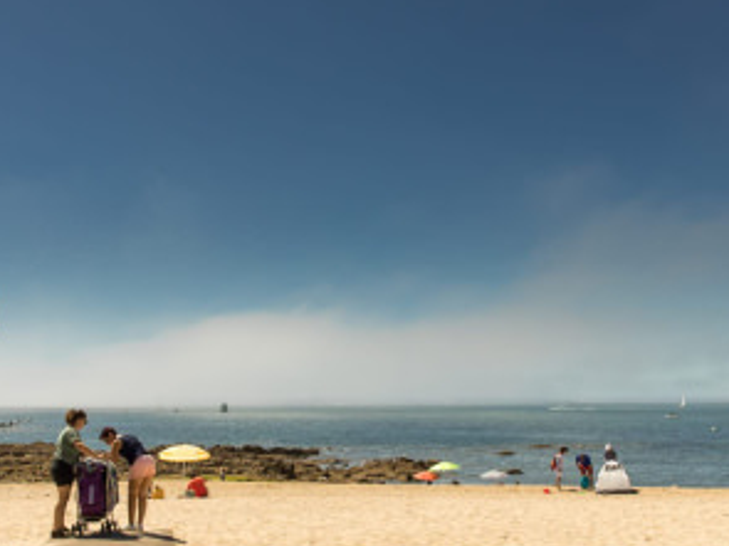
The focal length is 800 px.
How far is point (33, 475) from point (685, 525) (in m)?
27.7

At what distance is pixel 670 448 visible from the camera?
69056 millimetres

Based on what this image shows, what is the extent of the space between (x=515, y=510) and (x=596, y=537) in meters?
4.75

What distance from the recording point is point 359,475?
4107 cm

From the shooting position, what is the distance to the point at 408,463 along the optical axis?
4660 cm

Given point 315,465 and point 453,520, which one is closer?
point 453,520

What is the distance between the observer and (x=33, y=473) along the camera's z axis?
1372 inches

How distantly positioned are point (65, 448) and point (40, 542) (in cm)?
159

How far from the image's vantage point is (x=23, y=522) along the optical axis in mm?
14470

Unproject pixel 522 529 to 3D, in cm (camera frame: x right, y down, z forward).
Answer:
(283, 459, 1414)

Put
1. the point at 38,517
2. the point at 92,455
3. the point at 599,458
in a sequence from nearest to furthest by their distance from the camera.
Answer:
the point at 92,455 < the point at 38,517 < the point at 599,458

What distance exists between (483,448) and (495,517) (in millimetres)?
58254

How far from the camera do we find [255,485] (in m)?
27.6

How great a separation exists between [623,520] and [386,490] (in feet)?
36.7

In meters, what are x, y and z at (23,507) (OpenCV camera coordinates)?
(-7.39, 5.11, 17.48)

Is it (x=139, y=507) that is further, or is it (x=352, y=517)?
(x=352, y=517)

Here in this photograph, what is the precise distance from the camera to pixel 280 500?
806 inches

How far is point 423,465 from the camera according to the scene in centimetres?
4571

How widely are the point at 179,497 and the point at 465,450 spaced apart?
5093 centimetres

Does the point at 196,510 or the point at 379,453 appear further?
the point at 379,453

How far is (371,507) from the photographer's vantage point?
18.2 meters

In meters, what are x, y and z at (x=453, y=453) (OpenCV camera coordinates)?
(7.42, 14.97, 65.90)

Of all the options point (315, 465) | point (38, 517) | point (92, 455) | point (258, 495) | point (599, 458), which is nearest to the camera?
point (92, 455)
